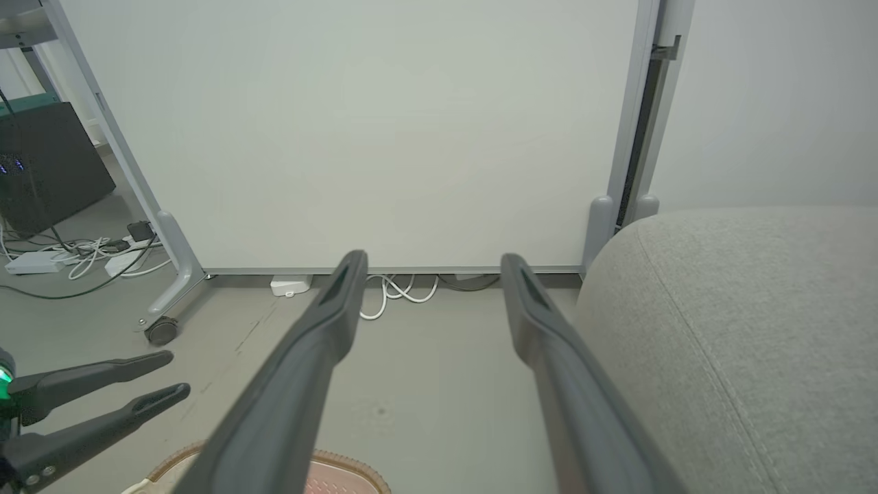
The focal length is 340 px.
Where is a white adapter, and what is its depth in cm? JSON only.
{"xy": [288, 283], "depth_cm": 84.7}
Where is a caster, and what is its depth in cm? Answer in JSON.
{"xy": [162, 331], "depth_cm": 73.1}
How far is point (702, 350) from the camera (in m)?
0.222
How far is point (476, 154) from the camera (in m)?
0.614
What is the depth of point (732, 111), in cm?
52.5
